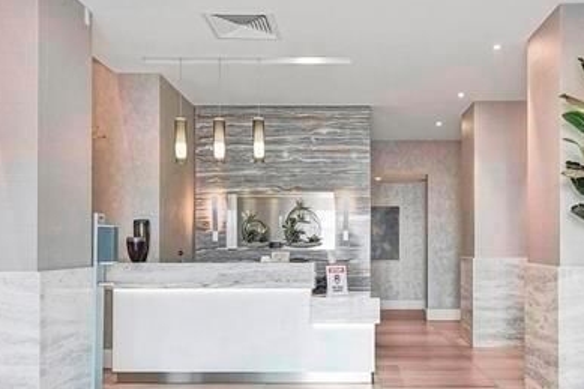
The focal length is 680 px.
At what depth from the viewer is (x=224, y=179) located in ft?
29.8

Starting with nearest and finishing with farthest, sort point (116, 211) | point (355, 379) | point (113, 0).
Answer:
point (113, 0), point (355, 379), point (116, 211)

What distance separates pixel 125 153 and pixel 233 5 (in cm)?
285

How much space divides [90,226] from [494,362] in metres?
4.40

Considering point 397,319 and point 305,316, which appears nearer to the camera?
point 305,316

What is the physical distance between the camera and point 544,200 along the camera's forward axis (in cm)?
526

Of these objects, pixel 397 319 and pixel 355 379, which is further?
pixel 397 319

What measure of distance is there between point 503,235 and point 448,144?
3577 mm

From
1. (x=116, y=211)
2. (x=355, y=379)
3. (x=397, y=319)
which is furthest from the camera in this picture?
(x=397, y=319)

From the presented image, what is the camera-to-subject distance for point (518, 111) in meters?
8.48

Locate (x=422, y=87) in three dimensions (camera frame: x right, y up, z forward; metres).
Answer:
(1.53, 1.24, 7.85)

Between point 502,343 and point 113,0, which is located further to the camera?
point 502,343

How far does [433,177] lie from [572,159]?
6778mm

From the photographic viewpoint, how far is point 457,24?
550 centimetres

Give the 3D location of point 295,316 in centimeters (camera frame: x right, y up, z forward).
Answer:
(4, -113, 626)

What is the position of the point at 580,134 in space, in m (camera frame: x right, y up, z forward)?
(2.15, 0.45, 4.89)

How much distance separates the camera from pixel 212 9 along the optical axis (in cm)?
537

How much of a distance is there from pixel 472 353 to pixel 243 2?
4.83 meters

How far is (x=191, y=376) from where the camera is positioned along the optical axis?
6305 millimetres

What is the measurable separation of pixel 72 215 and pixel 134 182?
253 centimetres

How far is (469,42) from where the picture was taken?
5.99 m

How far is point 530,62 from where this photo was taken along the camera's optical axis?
5.75 meters

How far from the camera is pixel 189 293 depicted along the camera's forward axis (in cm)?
634
